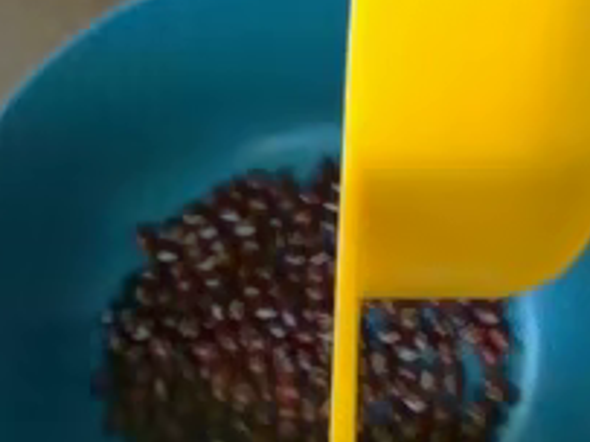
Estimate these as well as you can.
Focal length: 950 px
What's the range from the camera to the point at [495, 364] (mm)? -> 254 millimeters
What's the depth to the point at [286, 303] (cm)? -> 27.2 centimeters
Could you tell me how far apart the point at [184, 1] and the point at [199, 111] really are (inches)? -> 1.5 inches
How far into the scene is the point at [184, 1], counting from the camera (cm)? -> 24.5 centimeters
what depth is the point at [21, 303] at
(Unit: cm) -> 26.3 centimeters
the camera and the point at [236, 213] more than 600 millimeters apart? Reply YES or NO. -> NO
